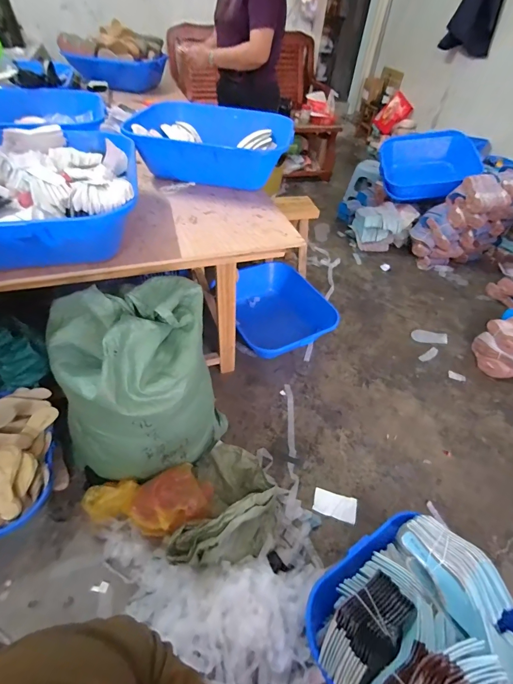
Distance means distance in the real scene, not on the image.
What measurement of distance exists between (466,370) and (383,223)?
3.843 ft

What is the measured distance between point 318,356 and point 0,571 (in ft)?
4.752

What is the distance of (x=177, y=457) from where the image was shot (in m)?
1.055

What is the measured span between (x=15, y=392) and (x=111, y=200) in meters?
0.796

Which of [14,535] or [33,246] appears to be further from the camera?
[14,535]

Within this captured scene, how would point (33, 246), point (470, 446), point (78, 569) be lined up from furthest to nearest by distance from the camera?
point (470, 446)
point (78, 569)
point (33, 246)

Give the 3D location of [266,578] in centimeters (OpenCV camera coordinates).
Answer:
(3.0, 71.8, 97.5)

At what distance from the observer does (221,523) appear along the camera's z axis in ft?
3.118

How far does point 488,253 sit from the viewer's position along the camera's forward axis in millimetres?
2350

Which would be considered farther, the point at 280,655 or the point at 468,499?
the point at 468,499

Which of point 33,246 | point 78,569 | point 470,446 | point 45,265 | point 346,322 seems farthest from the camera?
point 346,322

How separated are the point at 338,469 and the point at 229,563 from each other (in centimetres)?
53.2

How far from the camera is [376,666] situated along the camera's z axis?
709 millimetres

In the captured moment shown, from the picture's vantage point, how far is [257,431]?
137.4cm

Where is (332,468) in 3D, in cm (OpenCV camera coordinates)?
(30.2, 50.1, 126.7)

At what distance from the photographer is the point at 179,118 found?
1.467m

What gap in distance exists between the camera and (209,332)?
1.572m

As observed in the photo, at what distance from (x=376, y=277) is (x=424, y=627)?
1870 millimetres

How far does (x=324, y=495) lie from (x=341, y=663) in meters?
0.497

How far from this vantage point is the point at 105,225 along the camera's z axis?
0.779 metres

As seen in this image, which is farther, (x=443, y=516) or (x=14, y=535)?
(x=443, y=516)

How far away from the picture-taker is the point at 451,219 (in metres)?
2.131

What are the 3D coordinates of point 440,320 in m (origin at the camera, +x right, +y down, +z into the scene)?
(1.142, -0.134, 1.988)
